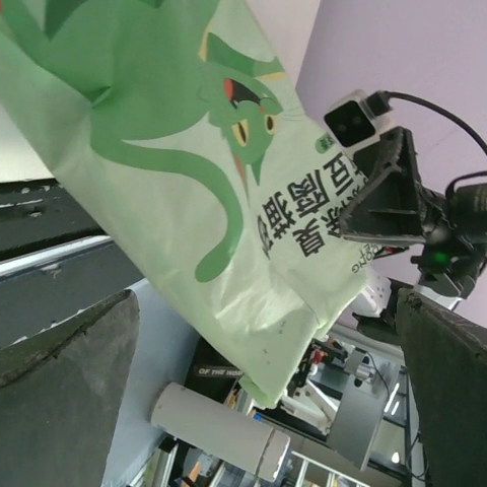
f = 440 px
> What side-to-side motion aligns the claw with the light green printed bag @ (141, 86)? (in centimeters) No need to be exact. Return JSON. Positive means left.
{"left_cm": 6}
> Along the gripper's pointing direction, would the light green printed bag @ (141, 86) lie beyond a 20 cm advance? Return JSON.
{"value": false}
